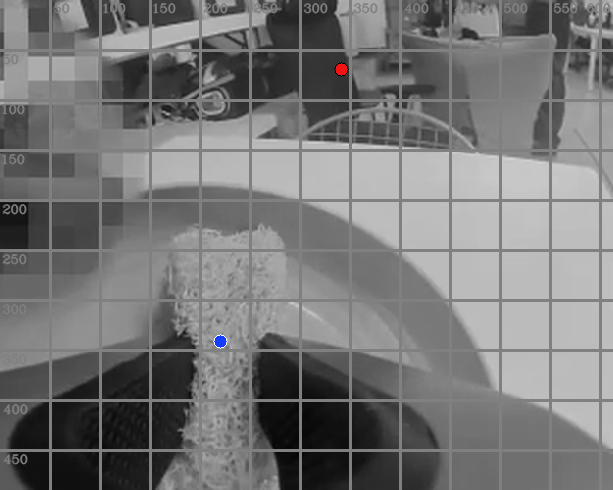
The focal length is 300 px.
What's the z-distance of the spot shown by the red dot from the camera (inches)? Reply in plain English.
The depth of the spot shown by the red dot is 46.7 in.
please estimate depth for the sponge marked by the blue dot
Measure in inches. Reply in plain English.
The camera's distance to the sponge marked by the blue dot comes out to 4.1 in.
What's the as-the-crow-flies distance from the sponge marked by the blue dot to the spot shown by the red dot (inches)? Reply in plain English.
Measured point to point, the sponge marked by the blue dot and the spot shown by the red dot are 53.0 in apart.
